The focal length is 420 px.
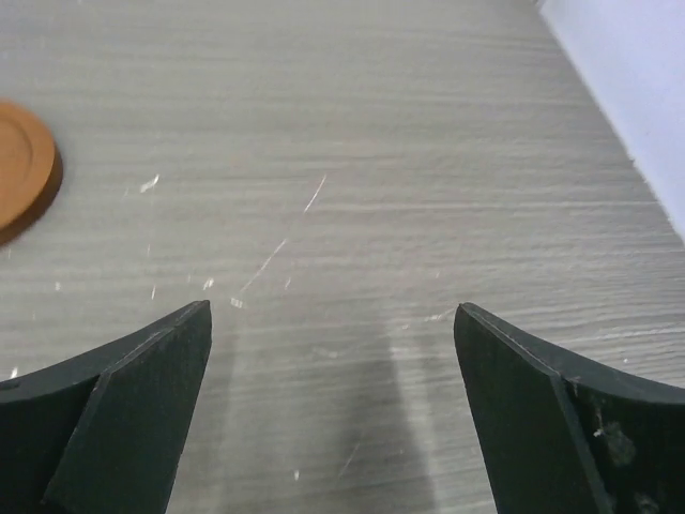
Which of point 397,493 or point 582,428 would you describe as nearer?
point 582,428

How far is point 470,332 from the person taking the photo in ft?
0.431

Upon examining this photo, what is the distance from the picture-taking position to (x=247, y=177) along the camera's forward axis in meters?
0.244

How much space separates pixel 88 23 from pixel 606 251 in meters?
0.381

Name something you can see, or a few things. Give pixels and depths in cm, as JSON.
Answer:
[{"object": "rimmed coaster", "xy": [16, 161], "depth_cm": 21.8}]

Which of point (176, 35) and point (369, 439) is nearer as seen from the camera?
point (369, 439)

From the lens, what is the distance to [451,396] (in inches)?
7.65

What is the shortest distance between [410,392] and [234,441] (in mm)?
80

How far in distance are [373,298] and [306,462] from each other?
8.3 centimetres

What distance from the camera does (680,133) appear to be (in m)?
0.320

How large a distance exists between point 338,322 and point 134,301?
0.097m

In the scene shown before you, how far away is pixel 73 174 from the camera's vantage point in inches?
8.98

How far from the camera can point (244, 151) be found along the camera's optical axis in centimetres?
25.4

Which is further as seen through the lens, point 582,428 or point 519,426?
point 519,426

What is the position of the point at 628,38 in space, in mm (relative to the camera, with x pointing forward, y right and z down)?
(365, 256, -196)

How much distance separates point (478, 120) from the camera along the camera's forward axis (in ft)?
0.988

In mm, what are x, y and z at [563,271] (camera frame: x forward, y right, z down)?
(241, 131, 6)

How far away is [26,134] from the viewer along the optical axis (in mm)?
225
